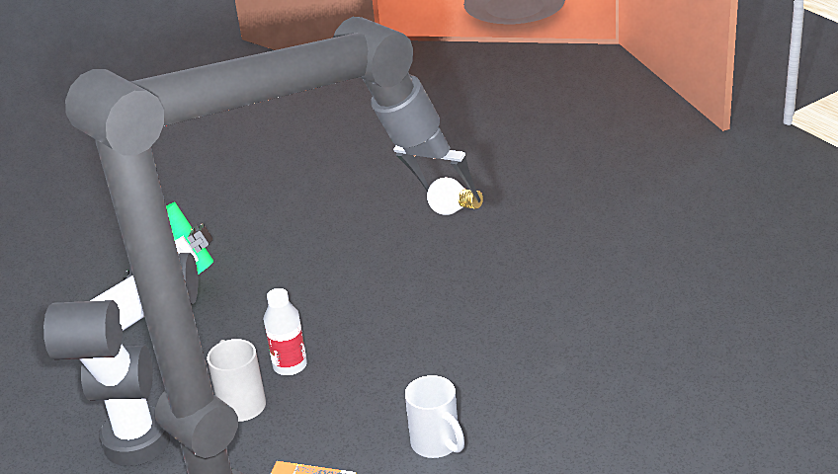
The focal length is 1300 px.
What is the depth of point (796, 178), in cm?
223.2
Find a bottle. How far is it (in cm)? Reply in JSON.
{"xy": [284, 334], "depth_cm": 187.3}
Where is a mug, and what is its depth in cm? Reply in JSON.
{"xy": [433, 417], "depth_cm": 171.1}
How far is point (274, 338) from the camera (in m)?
1.880
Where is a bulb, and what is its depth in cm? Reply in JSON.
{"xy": [451, 197], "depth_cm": 179.8}
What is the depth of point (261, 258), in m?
2.168
